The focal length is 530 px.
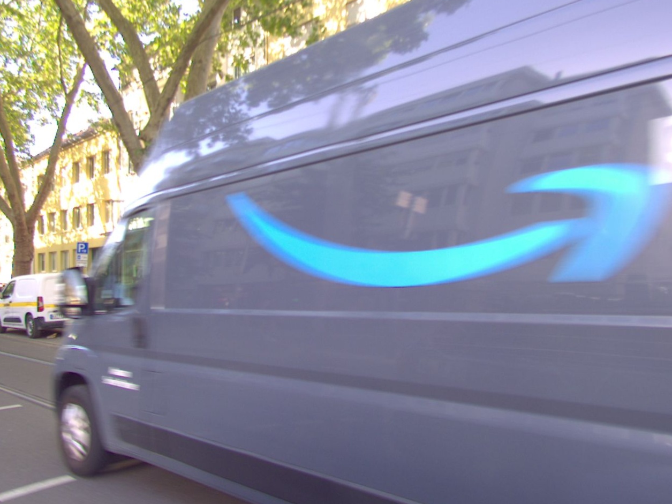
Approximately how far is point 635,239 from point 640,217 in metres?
0.06

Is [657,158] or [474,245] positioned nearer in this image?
[657,158]

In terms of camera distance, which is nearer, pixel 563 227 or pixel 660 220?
pixel 660 220

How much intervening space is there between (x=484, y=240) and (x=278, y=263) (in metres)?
1.08

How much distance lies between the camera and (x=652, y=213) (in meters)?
1.51

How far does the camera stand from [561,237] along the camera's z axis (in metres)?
1.67

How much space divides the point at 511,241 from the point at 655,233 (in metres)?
0.40

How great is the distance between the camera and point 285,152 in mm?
2588

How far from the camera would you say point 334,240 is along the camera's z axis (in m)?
2.29

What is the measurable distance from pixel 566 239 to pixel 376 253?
733 millimetres

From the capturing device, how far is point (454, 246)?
1933 mm

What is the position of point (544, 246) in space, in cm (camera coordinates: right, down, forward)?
(64, -2, 171)

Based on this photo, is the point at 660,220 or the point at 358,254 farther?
the point at 358,254

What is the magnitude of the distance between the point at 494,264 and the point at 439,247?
234mm

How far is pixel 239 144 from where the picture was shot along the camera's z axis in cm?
285

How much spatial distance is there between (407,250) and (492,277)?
0.38 m

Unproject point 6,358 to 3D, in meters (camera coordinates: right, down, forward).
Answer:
(-6.99, 2.19, 10.82)

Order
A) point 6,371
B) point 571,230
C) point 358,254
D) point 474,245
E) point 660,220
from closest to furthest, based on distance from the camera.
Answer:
point 660,220
point 571,230
point 474,245
point 358,254
point 6,371

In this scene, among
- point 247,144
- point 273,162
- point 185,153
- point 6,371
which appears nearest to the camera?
point 273,162

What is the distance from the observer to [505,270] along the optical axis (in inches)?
70.0

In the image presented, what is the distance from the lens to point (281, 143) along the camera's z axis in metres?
2.67

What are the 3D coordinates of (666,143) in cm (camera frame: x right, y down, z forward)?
(88, -28, 150)

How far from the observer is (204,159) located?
305 cm
